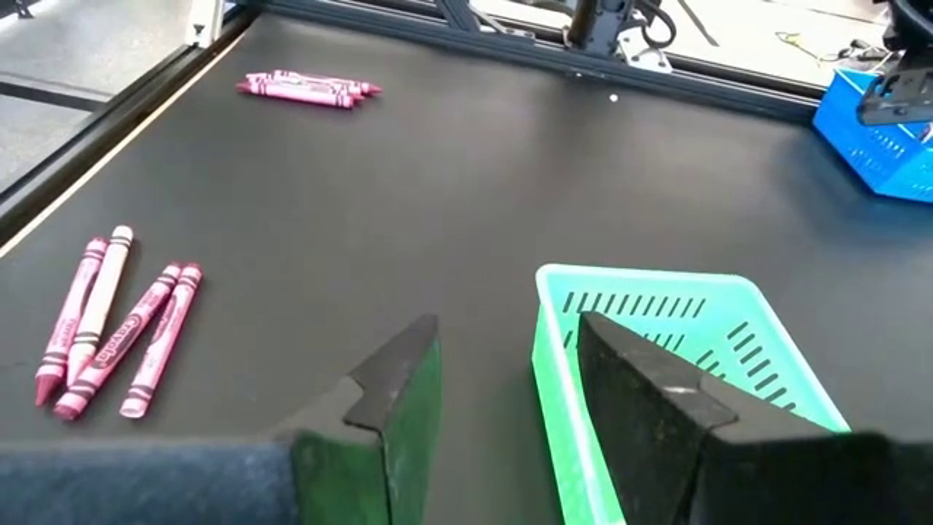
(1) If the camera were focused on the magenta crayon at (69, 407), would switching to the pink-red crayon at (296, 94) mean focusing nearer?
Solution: no
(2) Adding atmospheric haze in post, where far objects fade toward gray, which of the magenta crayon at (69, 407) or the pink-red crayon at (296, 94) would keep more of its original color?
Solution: the magenta crayon
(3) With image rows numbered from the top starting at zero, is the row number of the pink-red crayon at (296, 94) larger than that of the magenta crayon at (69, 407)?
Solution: no
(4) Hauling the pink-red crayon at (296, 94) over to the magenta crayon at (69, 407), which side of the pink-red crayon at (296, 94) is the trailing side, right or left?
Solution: right
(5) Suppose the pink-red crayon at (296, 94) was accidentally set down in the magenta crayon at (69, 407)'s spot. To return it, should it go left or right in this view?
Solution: right
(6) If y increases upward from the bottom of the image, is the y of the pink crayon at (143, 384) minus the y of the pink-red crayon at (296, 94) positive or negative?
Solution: negative
